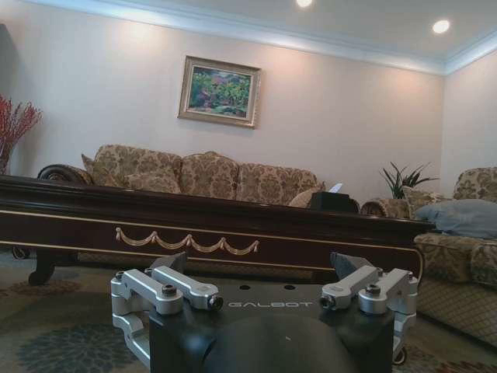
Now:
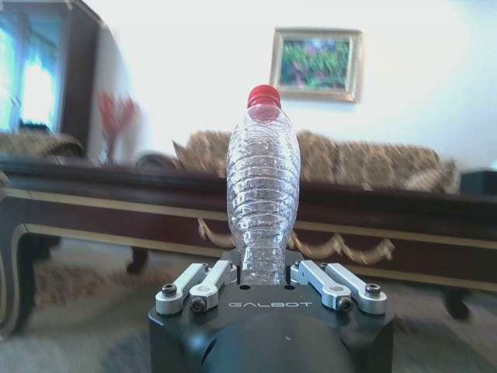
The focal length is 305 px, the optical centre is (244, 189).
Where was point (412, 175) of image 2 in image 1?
[296, 192]
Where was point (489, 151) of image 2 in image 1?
[352, 175]
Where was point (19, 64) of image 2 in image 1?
out of view
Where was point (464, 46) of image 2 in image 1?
[335, 92]
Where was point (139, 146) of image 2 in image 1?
[41, 157]
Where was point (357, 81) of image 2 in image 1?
[256, 110]
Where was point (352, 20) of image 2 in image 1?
[253, 58]
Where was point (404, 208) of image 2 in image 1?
[266, 216]
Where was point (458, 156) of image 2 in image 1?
[331, 178]
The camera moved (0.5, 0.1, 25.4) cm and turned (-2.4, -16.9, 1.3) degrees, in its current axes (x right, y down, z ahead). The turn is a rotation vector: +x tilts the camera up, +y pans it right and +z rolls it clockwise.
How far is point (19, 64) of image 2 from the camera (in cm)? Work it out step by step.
In image 1: out of view, so can't triangulate
Depth by eye ≈ 263.9 cm
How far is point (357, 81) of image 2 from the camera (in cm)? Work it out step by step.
In image 1: (256, 110)
Lens distortion: small
With the camera's turn undone = (256, 110) rotated by (2.4, 16.9, -1.3) degrees = (349, 90)
Parallax in y = 90 - 81 = 9 px, too small to triangulate
Depth by eye ≈ 257.9 cm
